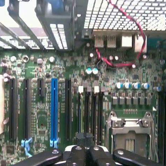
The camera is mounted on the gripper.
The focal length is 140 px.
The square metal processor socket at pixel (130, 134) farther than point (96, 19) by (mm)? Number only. 60
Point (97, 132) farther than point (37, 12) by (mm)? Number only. 109
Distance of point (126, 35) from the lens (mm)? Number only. 189
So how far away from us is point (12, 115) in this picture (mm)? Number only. 198
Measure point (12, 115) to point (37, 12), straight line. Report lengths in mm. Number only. 155
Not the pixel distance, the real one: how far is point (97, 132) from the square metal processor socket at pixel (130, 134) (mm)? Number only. 50
